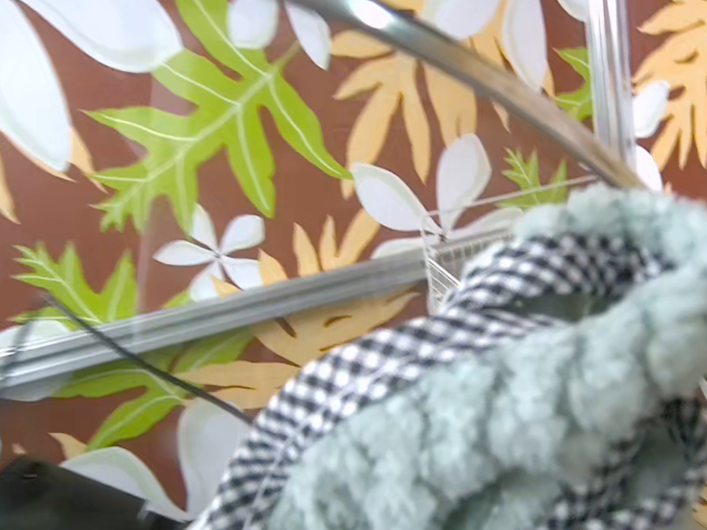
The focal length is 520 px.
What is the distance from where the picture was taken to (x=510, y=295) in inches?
2.65

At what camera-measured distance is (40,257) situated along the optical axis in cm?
56.3

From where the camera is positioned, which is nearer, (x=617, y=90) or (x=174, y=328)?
(x=174, y=328)

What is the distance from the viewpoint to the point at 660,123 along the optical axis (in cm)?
58.3

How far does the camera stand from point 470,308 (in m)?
0.069

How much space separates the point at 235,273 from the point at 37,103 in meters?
0.209

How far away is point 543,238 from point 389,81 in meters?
0.567

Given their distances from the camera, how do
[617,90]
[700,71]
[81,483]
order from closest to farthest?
[81,483] < [700,71] < [617,90]

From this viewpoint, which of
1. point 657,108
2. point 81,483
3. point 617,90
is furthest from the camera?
point 617,90

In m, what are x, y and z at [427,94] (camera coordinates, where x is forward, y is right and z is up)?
(0.615, 0.090, 0.178)

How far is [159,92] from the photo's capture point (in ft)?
1.861

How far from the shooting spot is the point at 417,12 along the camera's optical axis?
604 millimetres

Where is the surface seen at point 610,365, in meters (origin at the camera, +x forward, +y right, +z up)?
(0.055, 0.030, -0.011)

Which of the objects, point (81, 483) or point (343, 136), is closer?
point (81, 483)

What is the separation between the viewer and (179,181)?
1.895 feet

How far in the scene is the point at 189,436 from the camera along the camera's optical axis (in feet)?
1.991

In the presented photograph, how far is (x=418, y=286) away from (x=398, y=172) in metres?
0.126

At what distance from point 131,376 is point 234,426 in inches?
4.42

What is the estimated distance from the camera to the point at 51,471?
268mm

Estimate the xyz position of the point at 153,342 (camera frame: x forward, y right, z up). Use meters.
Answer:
(0.572, -0.190, -0.075)

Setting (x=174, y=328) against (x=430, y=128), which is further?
(x=430, y=128)

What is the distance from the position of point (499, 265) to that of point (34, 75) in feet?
1.893

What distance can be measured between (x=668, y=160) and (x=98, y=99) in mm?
599
